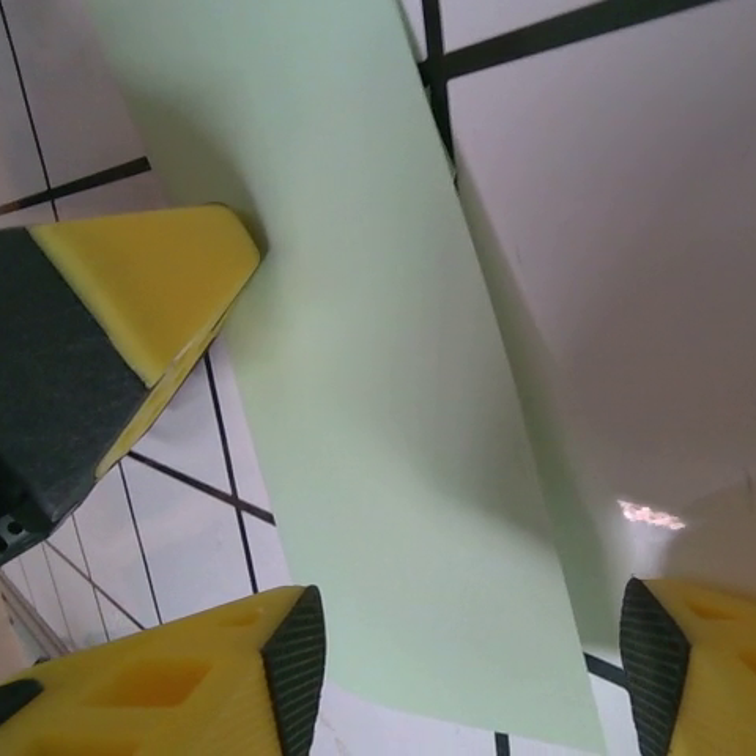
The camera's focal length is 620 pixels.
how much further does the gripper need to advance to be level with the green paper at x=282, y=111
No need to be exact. 3in
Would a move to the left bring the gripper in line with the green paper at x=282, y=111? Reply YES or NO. YES
